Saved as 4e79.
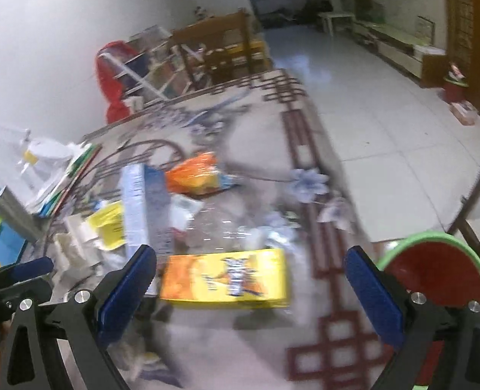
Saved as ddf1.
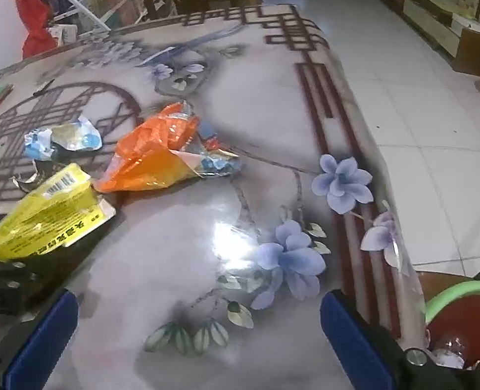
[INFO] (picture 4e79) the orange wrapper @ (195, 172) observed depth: 325 mm
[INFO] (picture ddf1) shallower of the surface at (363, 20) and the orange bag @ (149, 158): the orange bag @ (149, 158)
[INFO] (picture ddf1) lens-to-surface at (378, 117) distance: 1431 mm
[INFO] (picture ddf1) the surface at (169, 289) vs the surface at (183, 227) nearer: the surface at (169, 289)
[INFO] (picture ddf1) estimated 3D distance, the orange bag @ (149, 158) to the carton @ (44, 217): 102 mm
